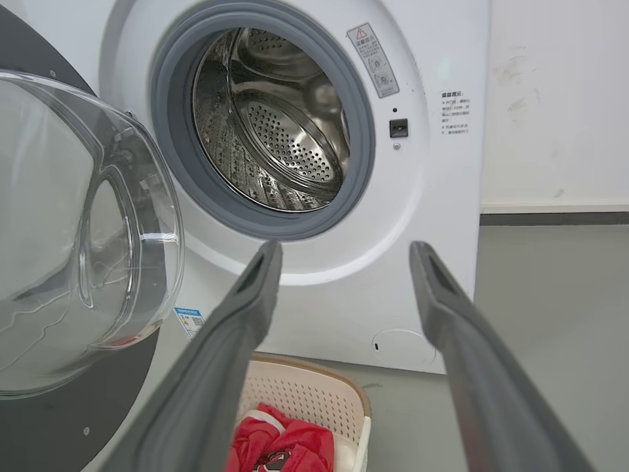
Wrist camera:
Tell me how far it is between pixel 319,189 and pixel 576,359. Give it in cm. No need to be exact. About 68 centimeters.
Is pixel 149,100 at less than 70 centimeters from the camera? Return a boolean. True
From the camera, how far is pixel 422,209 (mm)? About 419 millimeters.
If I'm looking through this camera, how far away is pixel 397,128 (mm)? About 394 millimeters.
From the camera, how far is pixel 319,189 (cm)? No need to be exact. About 88 centimeters.
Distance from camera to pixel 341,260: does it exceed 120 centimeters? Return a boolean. False
